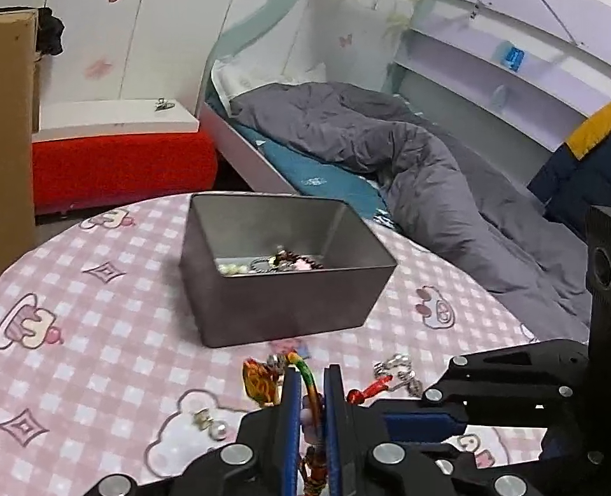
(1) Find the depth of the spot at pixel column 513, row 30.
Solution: 160.7 centimeters
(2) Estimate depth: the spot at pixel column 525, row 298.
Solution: 75.1 centimeters
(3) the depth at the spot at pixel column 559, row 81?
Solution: 147.1 centimeters
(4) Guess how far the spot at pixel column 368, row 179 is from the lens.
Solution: 140.3 centimeters
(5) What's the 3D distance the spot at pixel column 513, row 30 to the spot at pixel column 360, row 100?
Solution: 95.7 centimeters
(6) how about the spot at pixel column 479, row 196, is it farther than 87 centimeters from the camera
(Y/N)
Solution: Y
